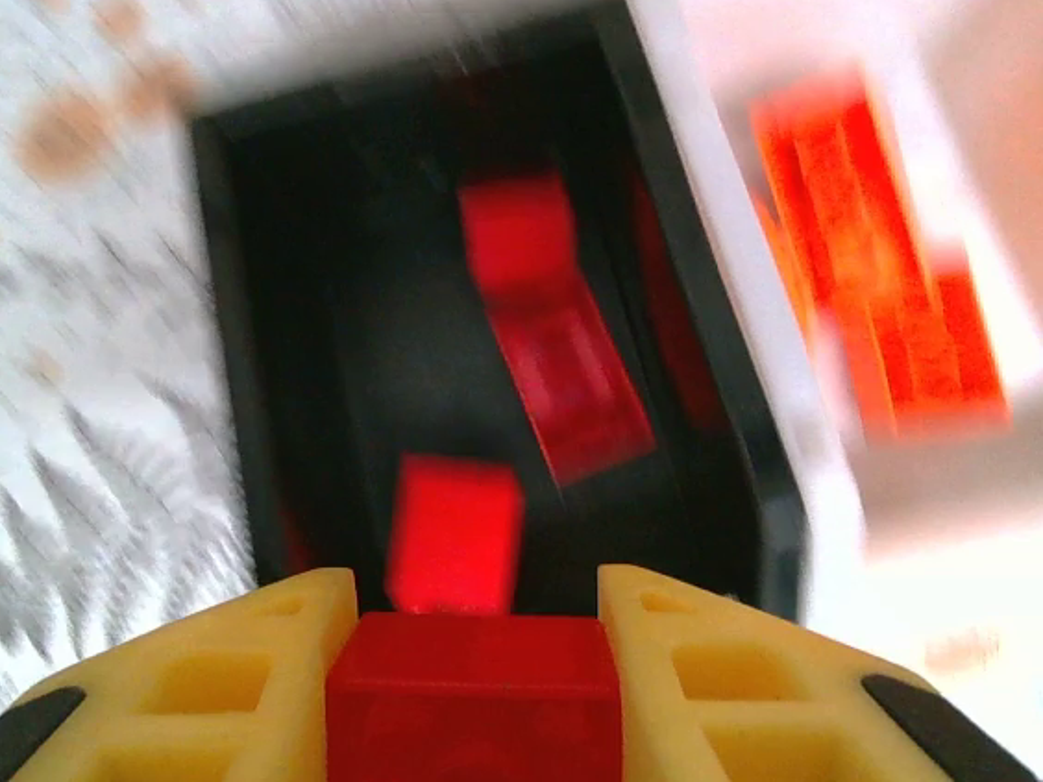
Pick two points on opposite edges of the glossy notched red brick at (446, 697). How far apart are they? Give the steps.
True size ≈ 2.6 cm
Edges: (326, 697), (618, 697)
Size in the image = 618 - 326 = 292 px
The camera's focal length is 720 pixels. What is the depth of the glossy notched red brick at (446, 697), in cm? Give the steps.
Depth = focal length × true size / size in the image = 720 × 2.6 / 292 = 6.4 cm
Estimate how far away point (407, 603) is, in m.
0.197
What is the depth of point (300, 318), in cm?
21.7
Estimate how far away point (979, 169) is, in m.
0.230
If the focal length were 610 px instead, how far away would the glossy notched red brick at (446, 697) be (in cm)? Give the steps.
Depth = focal length × true size / size in the image = 610 × 2.6 / 292 = 5.4 cm
